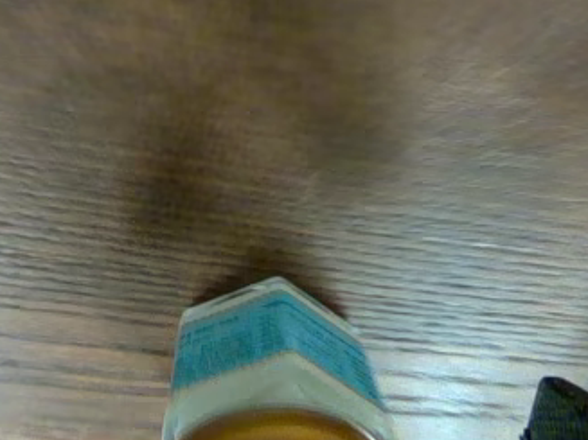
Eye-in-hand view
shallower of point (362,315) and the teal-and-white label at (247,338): teal-and-white label at (247,338)
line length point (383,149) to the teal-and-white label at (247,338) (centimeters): 4.7
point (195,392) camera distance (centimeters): 9.4
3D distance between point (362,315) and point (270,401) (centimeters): 4.9
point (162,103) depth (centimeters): 11.3
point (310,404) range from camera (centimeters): 8.9
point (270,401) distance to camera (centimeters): 8.8
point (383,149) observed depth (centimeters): 12.1
